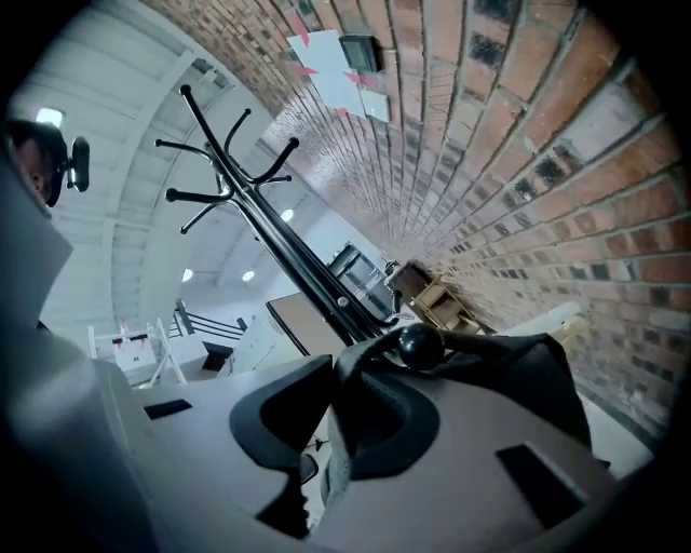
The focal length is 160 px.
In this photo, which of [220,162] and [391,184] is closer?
[220,162]

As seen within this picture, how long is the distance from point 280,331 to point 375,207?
1.471 metres

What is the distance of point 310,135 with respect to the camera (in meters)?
0.826

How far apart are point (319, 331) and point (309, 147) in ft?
5.904

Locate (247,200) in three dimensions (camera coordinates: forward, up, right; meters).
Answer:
(0.222, 0.116, -0.152)

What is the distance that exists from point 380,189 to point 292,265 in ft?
2.769

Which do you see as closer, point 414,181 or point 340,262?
point 414,181

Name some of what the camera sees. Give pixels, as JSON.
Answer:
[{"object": "ball-tipped hook", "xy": [419, 346]}]

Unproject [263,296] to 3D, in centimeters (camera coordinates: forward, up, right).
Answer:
(590.6, -86.5, -310.5)

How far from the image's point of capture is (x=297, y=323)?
1.692 metres

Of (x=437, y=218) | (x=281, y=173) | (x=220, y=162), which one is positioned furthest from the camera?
(x=281, y=173)

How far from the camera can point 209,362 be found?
9.771 feet

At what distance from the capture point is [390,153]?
0.487 meters

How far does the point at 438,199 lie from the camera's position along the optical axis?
501 mm

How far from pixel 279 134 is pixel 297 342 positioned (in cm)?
209.0

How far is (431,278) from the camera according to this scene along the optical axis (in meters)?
1.792

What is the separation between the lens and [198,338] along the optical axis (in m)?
2.765

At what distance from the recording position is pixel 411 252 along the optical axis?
155.3cm
